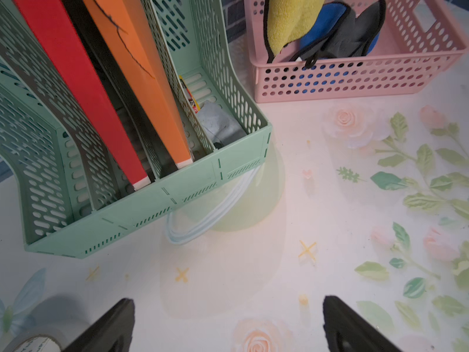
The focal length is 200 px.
Q1. Give the two-axis move, ignoring depth, that centers the gripper on the yellow dishcloth at column 292, row 15. Report lengths in cm. Return JSON. Use signs: + is right and up.
A1. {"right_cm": 8.2, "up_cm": 15.7}

Q2. How far forward along the gripper's axis does the yellow dishcloth at column 292, row 15 sit relative to the gripper's fingertips? Report lengths in cm. Return JSON.
A2. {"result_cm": 26.1}

